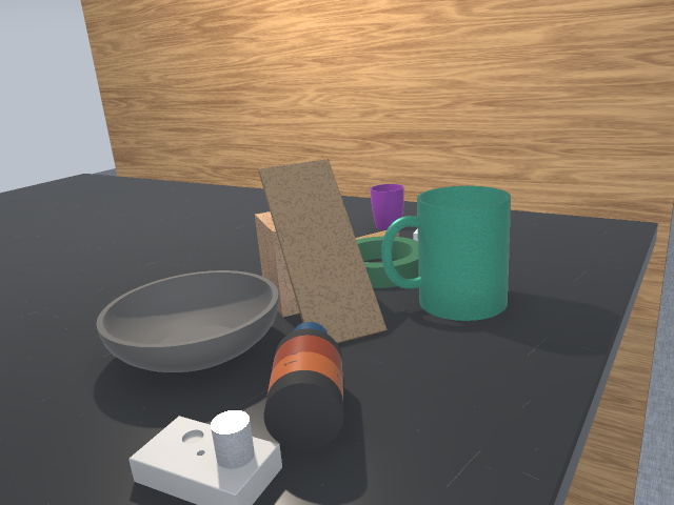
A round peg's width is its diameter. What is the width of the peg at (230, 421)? 0.023 m
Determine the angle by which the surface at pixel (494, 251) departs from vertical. 0 degrees
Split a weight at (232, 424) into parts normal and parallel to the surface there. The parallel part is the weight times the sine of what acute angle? 0 degrees
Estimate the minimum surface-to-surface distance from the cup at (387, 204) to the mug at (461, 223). 0.205 m
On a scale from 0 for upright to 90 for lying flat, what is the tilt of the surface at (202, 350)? 10 degrees
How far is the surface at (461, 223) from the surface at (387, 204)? 0.293 m
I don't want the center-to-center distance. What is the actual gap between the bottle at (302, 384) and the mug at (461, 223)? 0.108 m
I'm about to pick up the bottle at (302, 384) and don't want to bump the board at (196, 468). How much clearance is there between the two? 0.009 m
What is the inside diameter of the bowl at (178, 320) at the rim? 0.144 m
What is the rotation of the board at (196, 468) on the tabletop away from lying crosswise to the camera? 26 degrees
